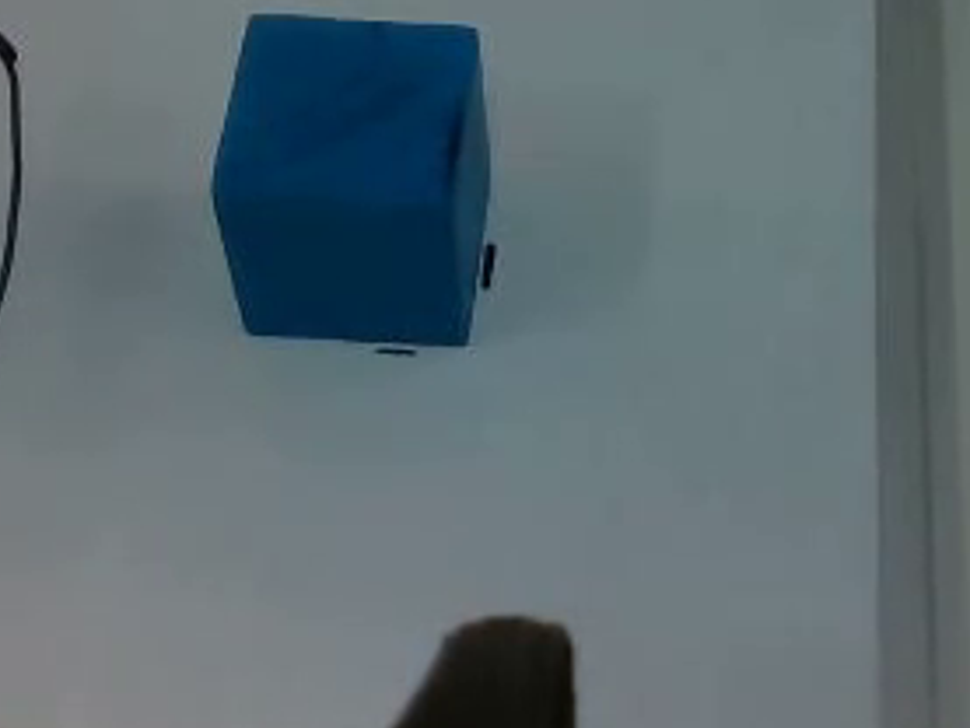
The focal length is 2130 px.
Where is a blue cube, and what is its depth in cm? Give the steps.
Location: (348, 169)
Opposite edges: (341, 336), (362, 22)
Size in the image = √((362 - 341)² + (336 - 22)²) = 315 px
True size ≈ 6.7 cm
Depth = focal length · true size / size in the image = 2130 · 6.7 / 315 = 45.3 cm
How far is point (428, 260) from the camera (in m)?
0.439
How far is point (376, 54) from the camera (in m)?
0.447
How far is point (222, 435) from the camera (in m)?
0.447
